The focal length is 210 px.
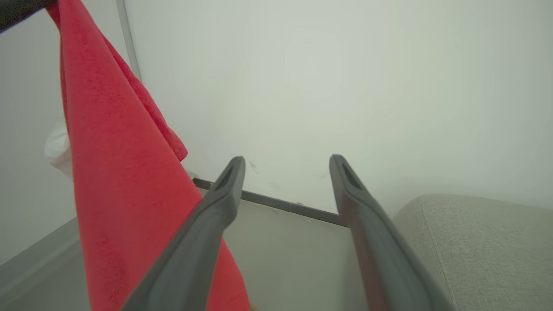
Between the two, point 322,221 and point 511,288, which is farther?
point 322,221

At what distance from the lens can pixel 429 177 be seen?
64.6 centimetres

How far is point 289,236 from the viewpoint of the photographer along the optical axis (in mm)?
832

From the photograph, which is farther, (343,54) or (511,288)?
(343,54)

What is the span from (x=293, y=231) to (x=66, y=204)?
80.2cm

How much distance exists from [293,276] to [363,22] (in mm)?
742

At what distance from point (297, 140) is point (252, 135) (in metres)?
0.17

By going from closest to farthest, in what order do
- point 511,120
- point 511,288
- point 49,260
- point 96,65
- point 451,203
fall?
point 96,65, point 511,288, point 451,203, point 511,120, point 49,260

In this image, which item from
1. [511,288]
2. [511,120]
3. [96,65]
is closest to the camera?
[96,65]

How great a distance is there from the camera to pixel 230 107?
0.77 m

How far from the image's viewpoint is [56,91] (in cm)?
63.6

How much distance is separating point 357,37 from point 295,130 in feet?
1.01

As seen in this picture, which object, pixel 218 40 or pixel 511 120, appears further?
pixel 218 40

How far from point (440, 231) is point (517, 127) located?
0.40 meters

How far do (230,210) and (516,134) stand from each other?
2.464ft

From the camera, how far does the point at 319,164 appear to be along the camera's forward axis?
0.76 metres

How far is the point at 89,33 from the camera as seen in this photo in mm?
131

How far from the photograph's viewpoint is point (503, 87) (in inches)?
18.86

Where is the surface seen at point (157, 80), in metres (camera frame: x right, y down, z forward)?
(-0.470, -0.356, 0.829)

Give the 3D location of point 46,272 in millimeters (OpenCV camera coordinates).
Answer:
(-743, 324, 644)

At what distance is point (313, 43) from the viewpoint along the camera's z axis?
58.7 centimetres

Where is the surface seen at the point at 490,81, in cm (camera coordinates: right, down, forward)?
(49.6, -21.1, 48.4)

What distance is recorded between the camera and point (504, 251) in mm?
304
